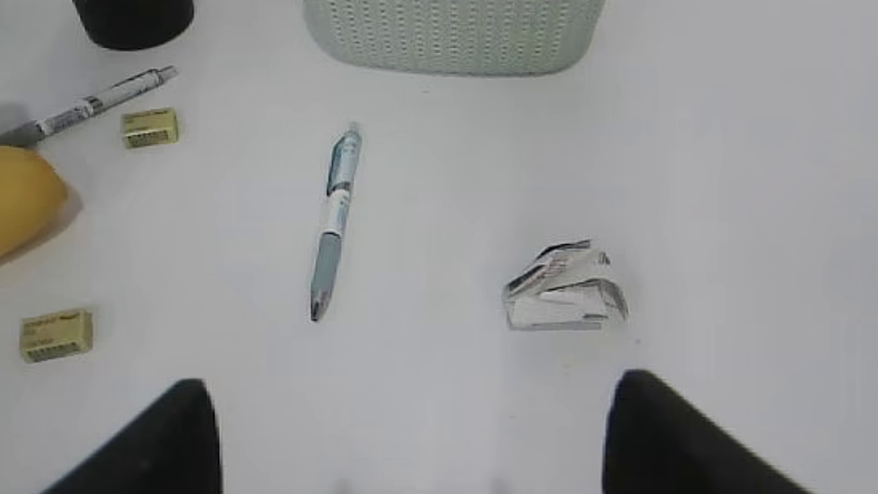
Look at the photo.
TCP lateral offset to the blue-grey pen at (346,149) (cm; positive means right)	-3.4
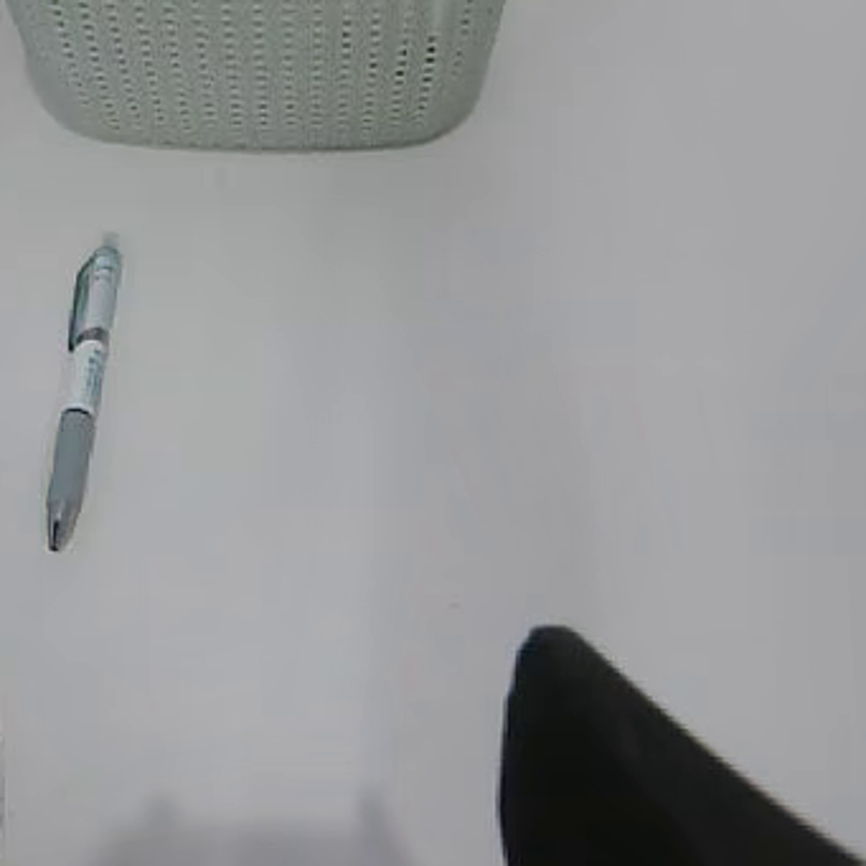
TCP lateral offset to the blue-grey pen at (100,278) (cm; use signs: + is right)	-5.1
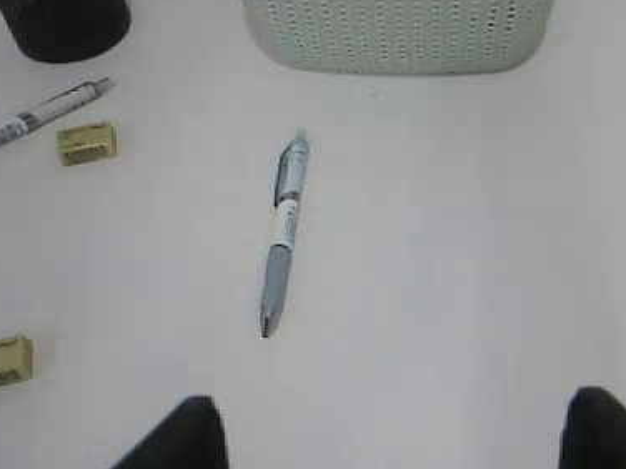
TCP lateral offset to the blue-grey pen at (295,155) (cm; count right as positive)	-5.1
